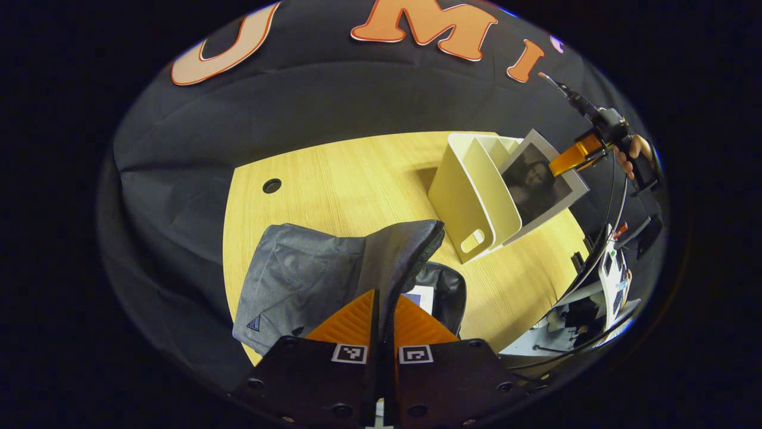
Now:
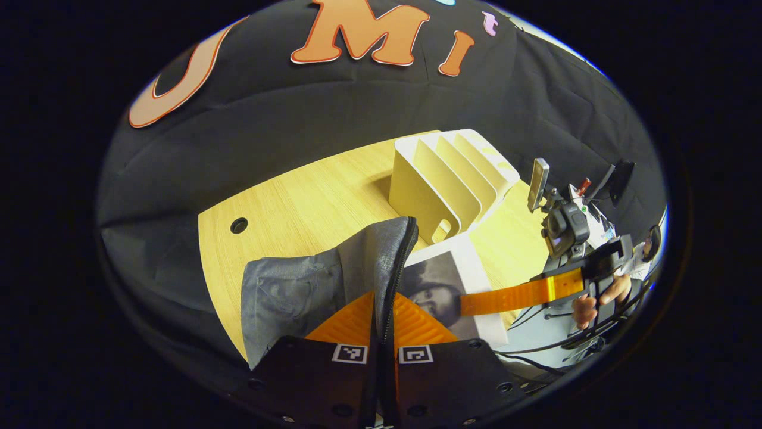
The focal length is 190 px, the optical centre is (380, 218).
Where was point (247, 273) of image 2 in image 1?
[266, 235]
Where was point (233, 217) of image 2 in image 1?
[268, 177]
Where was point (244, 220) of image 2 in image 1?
[278, 182]
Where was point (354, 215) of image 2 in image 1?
[389, 200]
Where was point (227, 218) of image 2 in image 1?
[262, 176]
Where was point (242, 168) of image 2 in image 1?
[287, 132]
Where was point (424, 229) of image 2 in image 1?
[455, 234]
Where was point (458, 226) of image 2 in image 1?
[492, 239]
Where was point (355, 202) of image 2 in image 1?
[393, 187]
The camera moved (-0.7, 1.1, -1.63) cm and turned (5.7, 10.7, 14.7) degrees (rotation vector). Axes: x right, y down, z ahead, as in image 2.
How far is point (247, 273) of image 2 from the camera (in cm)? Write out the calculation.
In image 1: (266, 235)
Lens distortion: too large to triangulate
Estimated depth ~ 28.8 cm
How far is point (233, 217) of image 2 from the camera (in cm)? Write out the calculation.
In image 1: (268, 177)
Lens distortion: too large to triangulate
Estimated depth ~ 40.9 cm
